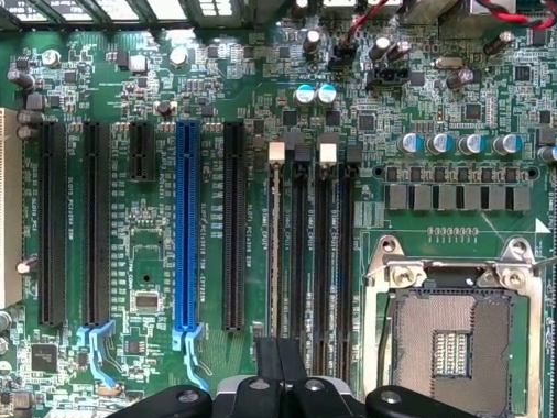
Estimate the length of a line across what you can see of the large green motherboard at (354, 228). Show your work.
Real size ≈ 23.6 cm
Endpoints: (22, 235), (553, 225)
Size in the image = √((553 - 22)² + (235 - 225)²) = 531 px
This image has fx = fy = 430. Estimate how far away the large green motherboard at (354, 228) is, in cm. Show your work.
Depth = focal length · real size / size in the image = 430 · 23.6 / 531 = 19.1 cm
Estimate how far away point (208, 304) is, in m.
0.20
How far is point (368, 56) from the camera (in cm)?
18.9
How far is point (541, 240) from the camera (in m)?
0.19
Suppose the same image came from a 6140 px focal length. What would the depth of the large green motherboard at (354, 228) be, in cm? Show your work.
Depth = focal length · real size / size in the image = 6140 · 23.6 / 531 = 272.9 cm
